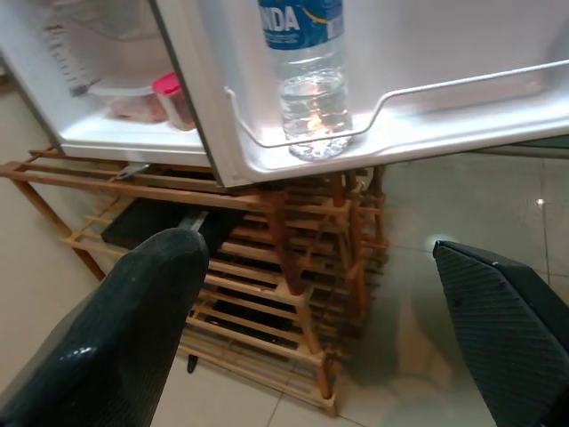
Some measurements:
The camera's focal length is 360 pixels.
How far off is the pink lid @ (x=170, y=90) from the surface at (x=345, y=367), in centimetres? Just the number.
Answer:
70.2
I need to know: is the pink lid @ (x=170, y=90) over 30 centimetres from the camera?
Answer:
Yes.
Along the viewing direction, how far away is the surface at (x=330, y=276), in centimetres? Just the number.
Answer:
79.3
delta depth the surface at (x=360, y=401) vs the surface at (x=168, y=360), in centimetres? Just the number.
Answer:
71.2
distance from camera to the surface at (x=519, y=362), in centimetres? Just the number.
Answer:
6.8
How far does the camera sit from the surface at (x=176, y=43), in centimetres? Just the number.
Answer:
28.2
